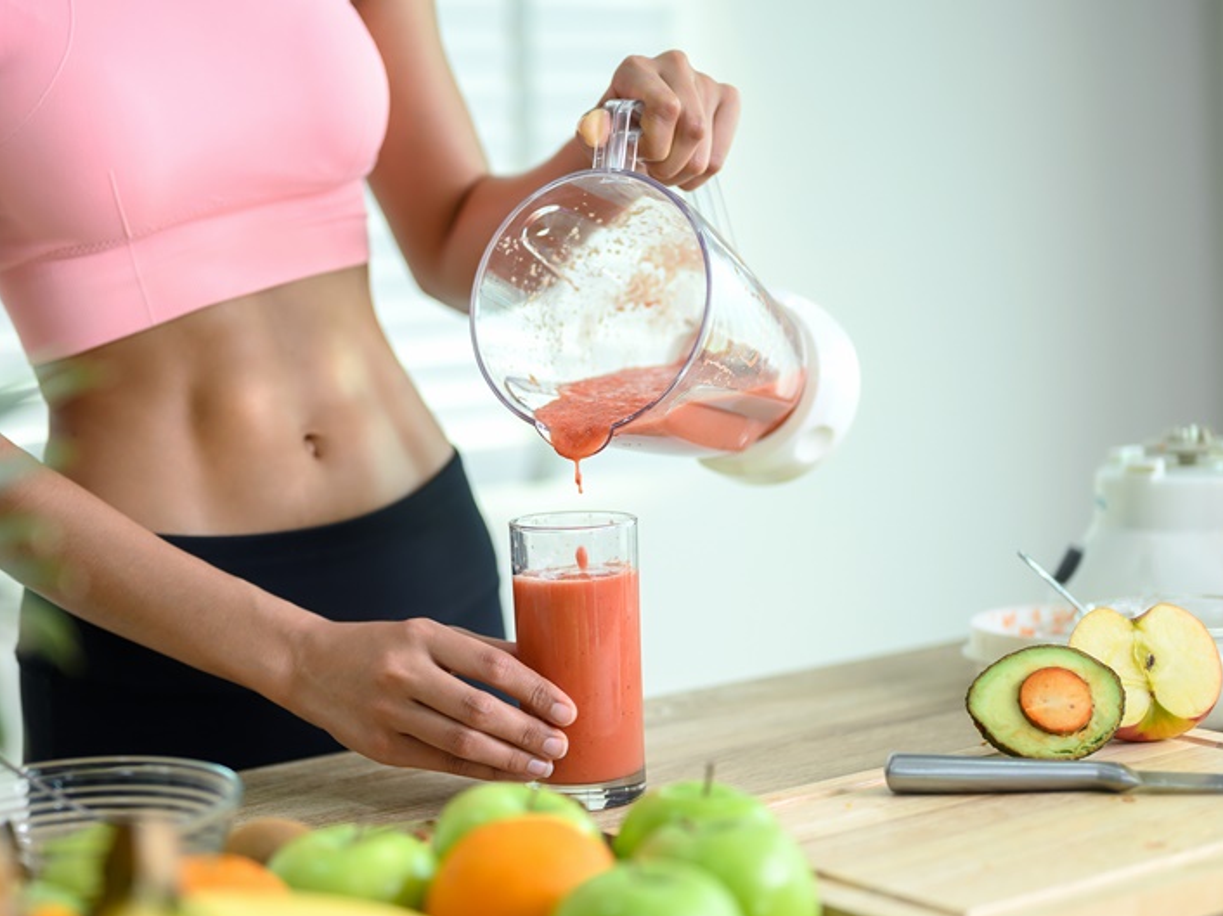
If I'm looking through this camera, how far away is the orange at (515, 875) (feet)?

3 feet

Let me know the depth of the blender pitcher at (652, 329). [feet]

4 feet

